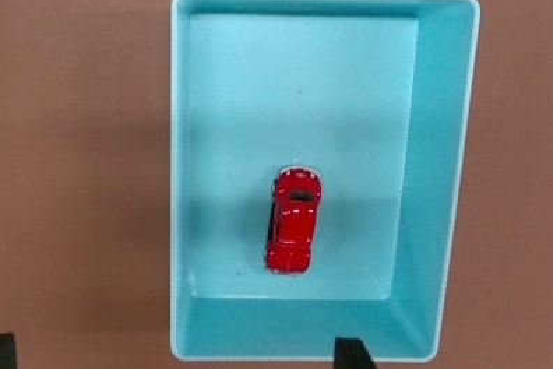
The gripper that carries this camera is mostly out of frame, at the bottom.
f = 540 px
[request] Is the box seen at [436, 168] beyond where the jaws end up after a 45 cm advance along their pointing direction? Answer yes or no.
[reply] no
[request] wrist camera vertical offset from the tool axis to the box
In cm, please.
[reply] up: 1.1 cm
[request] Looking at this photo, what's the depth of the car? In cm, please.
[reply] 49.9 cm
